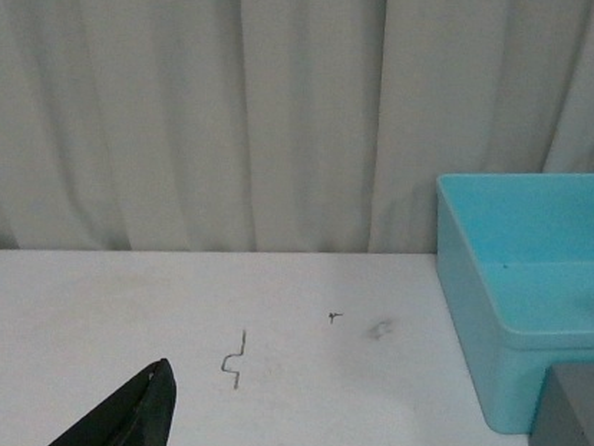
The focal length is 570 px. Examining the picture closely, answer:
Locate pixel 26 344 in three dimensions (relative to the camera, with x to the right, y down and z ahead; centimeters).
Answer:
(-23.6, 10.7, 51.4)

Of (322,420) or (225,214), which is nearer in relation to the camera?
(322,420)

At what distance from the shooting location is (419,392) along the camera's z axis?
0.438 metres

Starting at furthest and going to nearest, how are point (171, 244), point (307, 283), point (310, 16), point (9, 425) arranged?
point (171, 244) → point (307, 283) → point (310, 16) → point (9, 425)

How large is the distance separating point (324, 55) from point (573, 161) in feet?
0.859

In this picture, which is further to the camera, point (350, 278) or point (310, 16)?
point (350, 278)

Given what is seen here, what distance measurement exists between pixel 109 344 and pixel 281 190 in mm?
214

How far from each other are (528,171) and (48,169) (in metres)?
0.473

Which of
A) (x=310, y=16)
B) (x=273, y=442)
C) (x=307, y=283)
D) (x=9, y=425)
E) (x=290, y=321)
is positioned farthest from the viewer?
(x=307, y=283)

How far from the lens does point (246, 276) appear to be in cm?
59.0

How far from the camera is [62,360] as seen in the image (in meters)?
0.494

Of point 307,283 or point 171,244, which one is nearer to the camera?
point 307,283

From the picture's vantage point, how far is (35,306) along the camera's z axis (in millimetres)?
561

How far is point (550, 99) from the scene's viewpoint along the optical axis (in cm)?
51.7

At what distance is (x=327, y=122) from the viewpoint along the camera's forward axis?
534 mm

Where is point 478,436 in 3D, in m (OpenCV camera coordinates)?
(0.131, 0.154, 0.397)

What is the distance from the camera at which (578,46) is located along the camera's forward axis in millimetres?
484

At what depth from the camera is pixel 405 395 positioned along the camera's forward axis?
43.7 centimetres

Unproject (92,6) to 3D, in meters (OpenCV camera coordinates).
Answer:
(-0.164, -0.175, 0.483)

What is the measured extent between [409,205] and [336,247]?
3.73 inches

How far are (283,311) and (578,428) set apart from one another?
11.34 inches

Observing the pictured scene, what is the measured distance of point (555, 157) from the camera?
0.536 meters

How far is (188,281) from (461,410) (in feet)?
0.973
